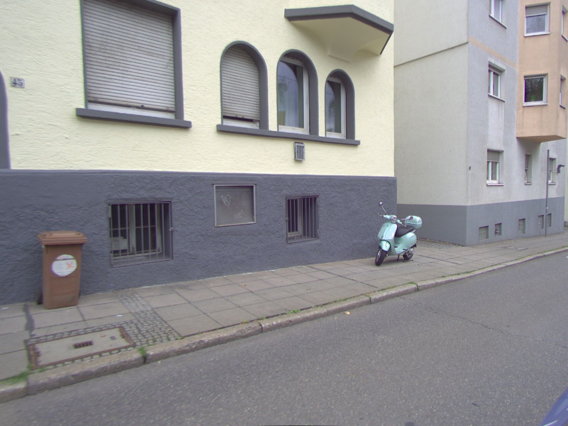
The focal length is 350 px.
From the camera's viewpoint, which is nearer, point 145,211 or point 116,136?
point 116,136

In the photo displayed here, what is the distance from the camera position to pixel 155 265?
5688 mm

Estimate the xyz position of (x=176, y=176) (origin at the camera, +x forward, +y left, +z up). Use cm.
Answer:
(585, 175, 57)

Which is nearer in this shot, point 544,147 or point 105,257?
point 105,257

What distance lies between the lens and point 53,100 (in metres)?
4.89

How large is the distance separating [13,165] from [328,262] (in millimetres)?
5893

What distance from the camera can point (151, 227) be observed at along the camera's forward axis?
6419mm

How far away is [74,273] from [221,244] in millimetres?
2386

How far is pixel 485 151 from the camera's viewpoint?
1288 centimetres

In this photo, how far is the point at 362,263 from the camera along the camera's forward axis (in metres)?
8.11

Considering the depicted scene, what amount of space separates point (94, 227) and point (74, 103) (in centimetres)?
169

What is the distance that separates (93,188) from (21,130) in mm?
1069

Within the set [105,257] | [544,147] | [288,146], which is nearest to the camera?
[105,257]

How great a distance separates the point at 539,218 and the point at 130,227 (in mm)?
18733

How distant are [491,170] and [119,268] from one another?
13935 mm

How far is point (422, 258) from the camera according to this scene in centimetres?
924

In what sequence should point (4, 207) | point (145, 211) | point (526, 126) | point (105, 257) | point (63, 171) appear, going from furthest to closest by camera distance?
point (526, 126) > point (145, 211) > point (105, 257) > point (63, 171) > point (4, 207)

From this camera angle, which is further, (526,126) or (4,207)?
(526,126)

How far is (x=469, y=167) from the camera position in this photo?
39.8 feet

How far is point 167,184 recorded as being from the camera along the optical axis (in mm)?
5790

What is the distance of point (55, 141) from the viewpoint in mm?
4941

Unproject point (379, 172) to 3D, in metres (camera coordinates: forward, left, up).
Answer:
(9.26, -2.54, 1.03)

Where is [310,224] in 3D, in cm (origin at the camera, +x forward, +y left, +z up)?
(817, -63, -25)
